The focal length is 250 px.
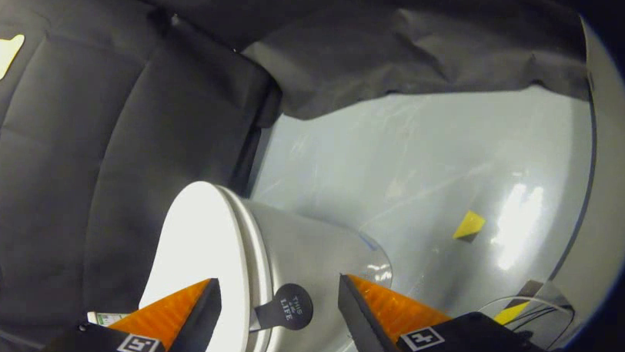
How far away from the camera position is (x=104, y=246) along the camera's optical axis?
1.757 feet

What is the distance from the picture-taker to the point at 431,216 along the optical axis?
393mm

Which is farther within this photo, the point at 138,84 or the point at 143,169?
the point at 143,169

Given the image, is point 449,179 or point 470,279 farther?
point 449,179

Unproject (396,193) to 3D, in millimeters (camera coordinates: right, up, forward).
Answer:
(159, -37, 454)

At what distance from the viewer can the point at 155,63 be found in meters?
0.515

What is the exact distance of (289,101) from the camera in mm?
788

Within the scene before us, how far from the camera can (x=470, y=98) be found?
387mm

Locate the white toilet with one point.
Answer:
(311,263)

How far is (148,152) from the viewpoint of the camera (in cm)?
57.9

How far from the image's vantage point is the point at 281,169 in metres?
0.694

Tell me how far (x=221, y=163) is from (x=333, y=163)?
0.374 metres

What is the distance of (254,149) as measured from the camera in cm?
83.9

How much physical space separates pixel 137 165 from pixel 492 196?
2.622 feet

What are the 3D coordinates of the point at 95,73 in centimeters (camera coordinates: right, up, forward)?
(-52.8, 30.7, 40.3)

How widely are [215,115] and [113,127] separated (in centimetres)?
30.3

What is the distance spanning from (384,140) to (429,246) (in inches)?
10.14
